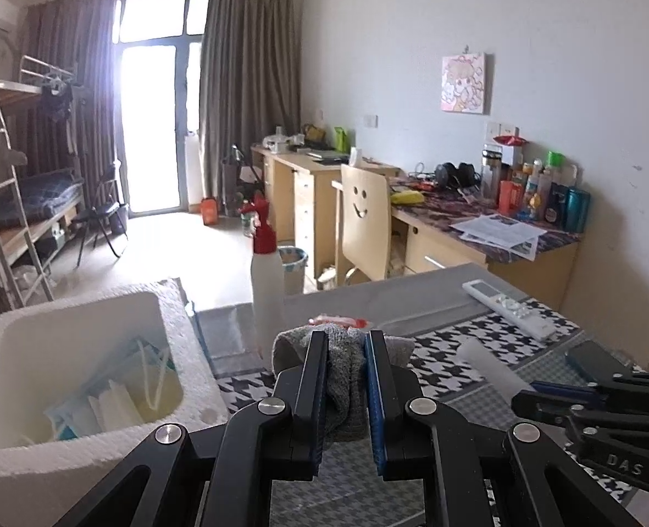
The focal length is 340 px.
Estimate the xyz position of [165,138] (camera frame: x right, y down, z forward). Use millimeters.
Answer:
(-1823, -1397, 3359)

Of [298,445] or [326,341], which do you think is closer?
[298,445]

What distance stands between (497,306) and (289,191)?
2.31m

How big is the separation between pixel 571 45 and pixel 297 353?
1409mm

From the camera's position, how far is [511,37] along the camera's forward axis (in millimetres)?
1039

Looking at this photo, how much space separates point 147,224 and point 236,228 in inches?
43.38

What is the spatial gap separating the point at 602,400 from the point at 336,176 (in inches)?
70.78

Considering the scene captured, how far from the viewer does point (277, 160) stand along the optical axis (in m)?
2.42

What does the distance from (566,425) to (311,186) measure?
184.5 cm

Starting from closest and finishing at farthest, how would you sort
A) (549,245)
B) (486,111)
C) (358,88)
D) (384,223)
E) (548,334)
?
(548,334)
(549,245)
(384,223)
(486,111)
(358,88)

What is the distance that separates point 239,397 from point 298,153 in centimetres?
249.1

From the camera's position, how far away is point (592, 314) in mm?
963

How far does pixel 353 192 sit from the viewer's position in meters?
1.33

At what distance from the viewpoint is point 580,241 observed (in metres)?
0.98

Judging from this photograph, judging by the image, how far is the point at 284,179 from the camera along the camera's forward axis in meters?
2.62

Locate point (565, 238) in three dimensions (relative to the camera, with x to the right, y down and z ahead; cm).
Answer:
(76.6, -7.4, 88.3)

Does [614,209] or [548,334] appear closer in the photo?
[548,334]

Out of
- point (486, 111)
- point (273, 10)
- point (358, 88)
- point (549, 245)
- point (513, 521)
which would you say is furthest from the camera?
point (273, 10)

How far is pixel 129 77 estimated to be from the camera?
9.498 ft

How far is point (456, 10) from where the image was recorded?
4.138ft

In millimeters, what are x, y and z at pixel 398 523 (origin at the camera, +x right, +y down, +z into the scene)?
(57, 219, 217)

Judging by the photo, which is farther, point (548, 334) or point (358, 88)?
point (358, 88)

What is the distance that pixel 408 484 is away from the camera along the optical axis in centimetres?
25.3
